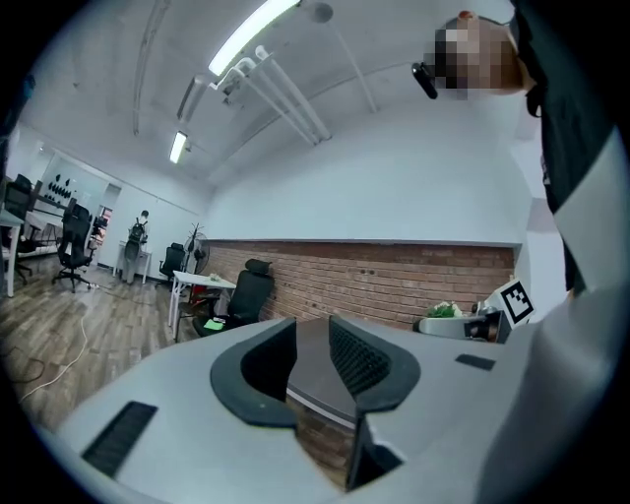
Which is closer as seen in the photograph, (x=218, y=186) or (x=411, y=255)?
(x=411, y=255)

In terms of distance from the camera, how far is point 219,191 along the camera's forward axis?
372.7cm

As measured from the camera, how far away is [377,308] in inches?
39.95

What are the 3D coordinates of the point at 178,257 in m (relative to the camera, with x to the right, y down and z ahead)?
(-3.644, 0.288, 3.209)

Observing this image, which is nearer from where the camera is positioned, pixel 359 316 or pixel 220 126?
pixel 359 316

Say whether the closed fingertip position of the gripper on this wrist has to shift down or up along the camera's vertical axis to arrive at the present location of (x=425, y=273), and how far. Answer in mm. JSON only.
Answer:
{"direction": "down", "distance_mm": 133}

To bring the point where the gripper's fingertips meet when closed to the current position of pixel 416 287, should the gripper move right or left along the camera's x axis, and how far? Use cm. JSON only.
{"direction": "right", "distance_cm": 72.0}

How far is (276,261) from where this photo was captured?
5.761ft

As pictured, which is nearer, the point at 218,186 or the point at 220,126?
the point at 220,126

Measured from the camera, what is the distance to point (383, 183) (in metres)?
1.12

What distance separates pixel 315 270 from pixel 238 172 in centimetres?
323.4

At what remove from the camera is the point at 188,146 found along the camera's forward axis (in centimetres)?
211.7

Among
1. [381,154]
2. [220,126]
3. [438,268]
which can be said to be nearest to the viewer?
[438,268]

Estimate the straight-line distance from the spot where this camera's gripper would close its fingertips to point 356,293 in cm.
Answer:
112.8

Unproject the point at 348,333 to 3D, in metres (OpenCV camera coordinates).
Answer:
(0.023, 0.057, 0.089)

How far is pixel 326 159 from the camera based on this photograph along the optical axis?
158.1cm

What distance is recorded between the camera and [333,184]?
1417mm

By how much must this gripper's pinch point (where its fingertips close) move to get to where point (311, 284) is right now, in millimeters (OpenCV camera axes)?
(-27, 311, 1283)

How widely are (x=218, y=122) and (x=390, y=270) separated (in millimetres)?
3260

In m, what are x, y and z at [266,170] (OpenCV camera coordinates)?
(-0.810, -1.308, 2.332)

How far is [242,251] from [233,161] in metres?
2.14

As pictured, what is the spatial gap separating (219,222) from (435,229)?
11.788 ft

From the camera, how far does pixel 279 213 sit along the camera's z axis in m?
1.76

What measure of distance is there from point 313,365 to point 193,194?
16.380 feet

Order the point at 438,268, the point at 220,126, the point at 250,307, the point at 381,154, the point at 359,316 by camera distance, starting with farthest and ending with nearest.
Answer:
the point at 220,126, the point at 250,307, the point at 381,154, the point at 359,316, the point at 438,268

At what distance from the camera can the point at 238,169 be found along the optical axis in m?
3.06

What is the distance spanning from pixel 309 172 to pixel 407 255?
1381 mm
